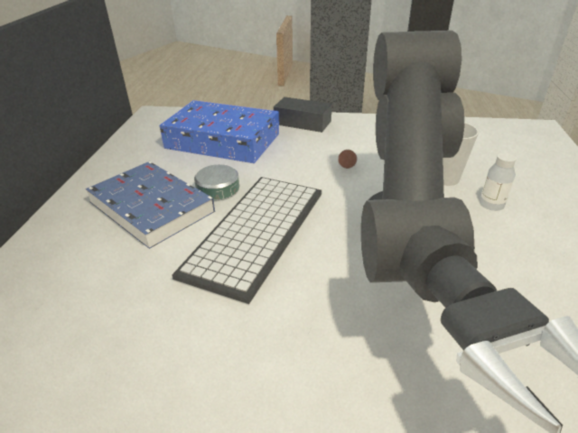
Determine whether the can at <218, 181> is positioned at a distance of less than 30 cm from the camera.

No

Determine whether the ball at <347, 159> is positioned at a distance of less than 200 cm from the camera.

Yes

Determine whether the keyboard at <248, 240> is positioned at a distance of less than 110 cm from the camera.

Yes

